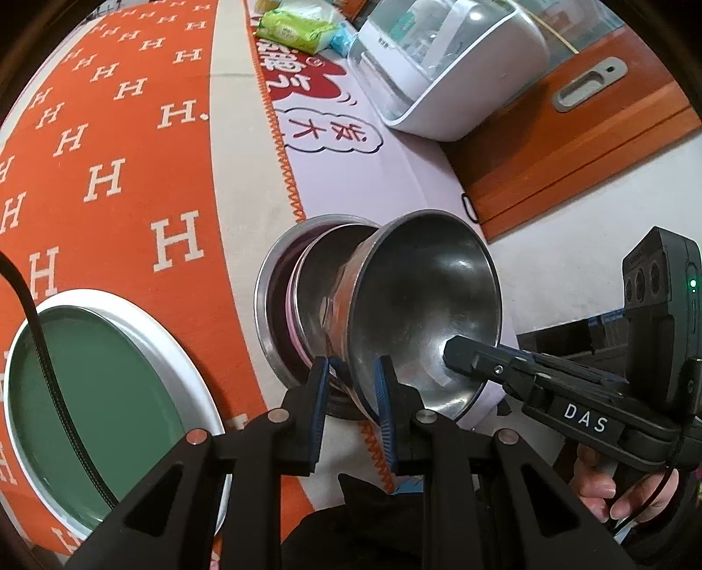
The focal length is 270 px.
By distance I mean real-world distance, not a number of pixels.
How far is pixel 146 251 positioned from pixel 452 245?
22.7cm

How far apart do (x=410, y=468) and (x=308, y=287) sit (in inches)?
4.59

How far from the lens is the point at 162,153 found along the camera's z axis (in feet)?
0.636

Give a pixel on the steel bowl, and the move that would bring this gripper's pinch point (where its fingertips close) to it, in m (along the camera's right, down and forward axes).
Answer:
(421,307), offset (0.043, -0.028, 0.028)

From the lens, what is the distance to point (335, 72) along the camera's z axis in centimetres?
34.9

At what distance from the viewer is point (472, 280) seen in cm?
15.5

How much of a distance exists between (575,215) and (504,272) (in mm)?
154

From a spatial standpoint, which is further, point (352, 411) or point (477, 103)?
point (477, 103)

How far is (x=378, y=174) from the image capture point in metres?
0.310

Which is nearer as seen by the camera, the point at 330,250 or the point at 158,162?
the point at 330,250

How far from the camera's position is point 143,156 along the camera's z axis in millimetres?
183

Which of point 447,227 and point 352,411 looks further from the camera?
point 352,411

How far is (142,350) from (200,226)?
11.3 cm

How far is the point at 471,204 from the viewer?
39.1cm

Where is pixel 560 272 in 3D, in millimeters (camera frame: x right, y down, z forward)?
(298, -35, 298)

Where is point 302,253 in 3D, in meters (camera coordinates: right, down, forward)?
(-0.029, -0.027, 0.164)

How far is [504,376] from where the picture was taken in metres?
0.117

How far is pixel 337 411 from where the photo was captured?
0.194m

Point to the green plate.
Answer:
(92, 395)
